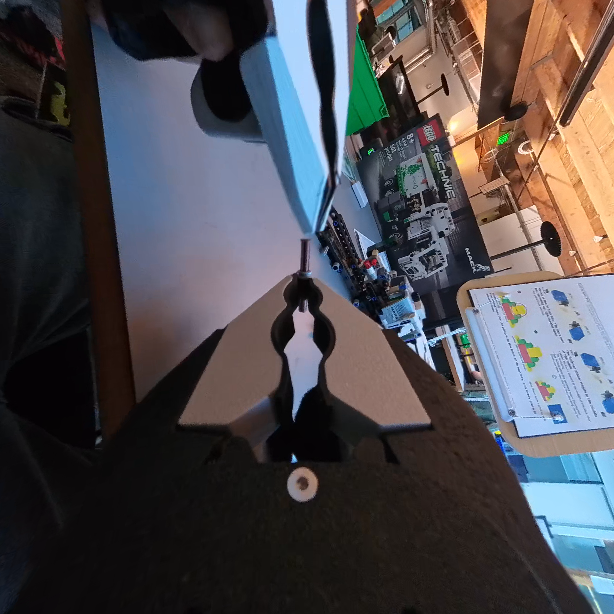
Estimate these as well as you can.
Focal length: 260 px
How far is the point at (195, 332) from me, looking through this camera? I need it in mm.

127 mm from the camera.

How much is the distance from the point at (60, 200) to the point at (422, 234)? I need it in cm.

It comes to 60.0 cm.

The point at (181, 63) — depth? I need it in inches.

The point at (181, 63) sits about 7.1 in away.

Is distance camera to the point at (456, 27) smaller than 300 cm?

No

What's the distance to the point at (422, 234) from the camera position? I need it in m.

The depth is 0.584 m.

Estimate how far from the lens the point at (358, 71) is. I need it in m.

0.440 m.

